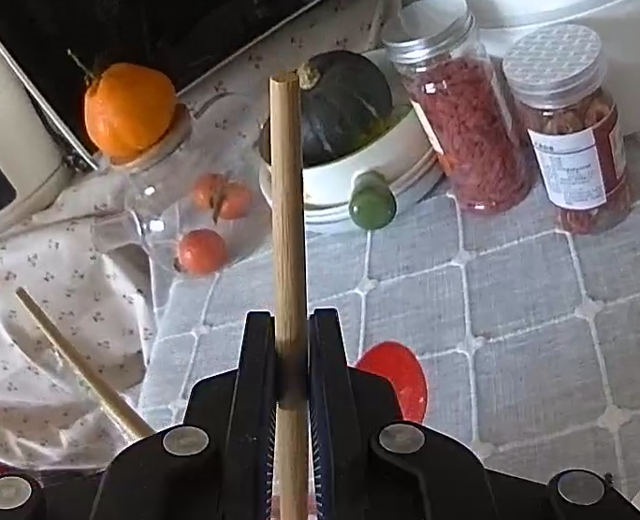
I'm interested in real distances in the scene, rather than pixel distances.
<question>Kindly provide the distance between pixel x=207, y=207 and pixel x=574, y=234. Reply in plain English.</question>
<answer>That's roughly 338 mm.</answer>
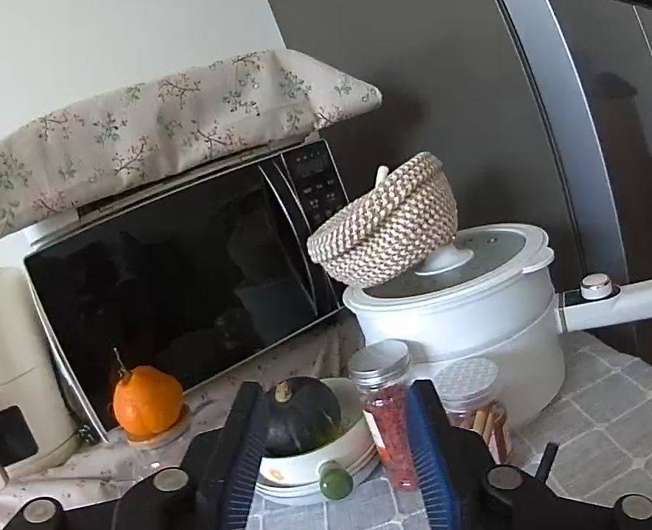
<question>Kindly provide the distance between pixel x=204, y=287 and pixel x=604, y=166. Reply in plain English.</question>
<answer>That's roughly 533 mm.</answer>
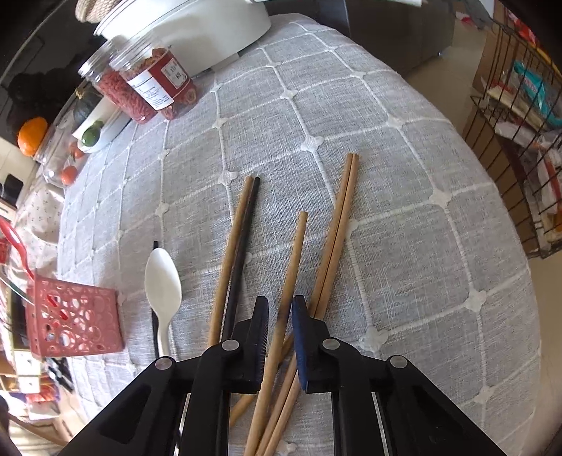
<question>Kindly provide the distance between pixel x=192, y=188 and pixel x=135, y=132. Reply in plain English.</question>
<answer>That's roughly 193 mm.</answer>
